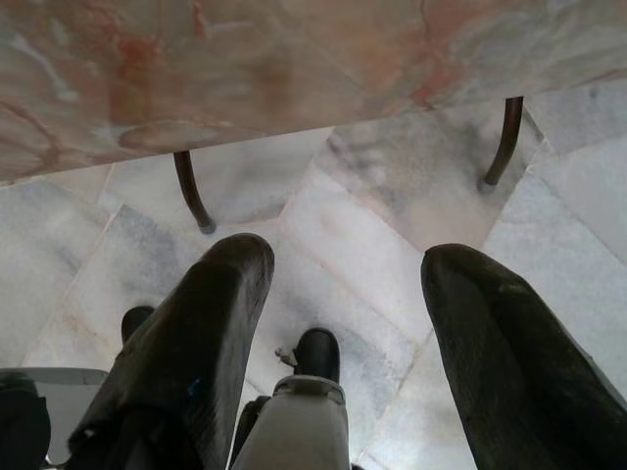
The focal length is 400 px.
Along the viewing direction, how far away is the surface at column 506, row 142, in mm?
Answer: 533mm
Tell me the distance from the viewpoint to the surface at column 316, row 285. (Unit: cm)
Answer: 65cm
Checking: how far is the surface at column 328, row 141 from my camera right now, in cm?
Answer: 67cm
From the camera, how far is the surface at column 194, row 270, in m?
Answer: 0.08m
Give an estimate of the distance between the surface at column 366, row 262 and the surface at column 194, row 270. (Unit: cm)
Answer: 58cm
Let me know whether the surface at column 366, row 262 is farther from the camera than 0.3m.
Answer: yes
